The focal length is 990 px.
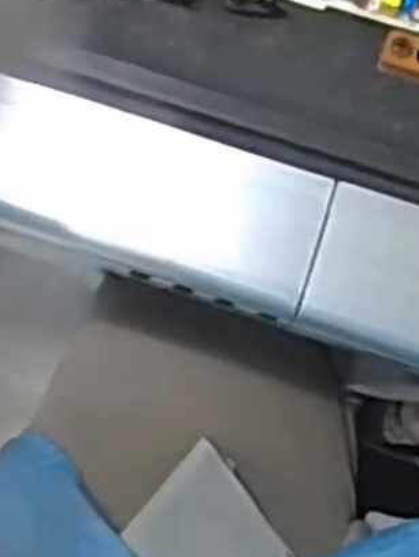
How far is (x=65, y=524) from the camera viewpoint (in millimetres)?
503

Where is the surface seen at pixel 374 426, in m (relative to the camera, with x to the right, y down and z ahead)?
(0.159, 0.140, 0.977)

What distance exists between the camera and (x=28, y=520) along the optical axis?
0.521m

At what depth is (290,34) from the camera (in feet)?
1.122

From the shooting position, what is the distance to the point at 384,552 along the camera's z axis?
1.642 ft

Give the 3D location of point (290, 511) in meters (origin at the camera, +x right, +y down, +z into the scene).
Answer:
(0.046, 0.130, 0.581)

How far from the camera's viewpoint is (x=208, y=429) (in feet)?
1.960

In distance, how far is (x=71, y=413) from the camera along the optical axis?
2.070ft

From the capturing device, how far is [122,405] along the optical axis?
61.3 centimetres

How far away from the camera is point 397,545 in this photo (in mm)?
504

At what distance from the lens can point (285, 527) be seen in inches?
22.91

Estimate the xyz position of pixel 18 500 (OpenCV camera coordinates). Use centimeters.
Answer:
(-9.9, 11.4, 53.7)
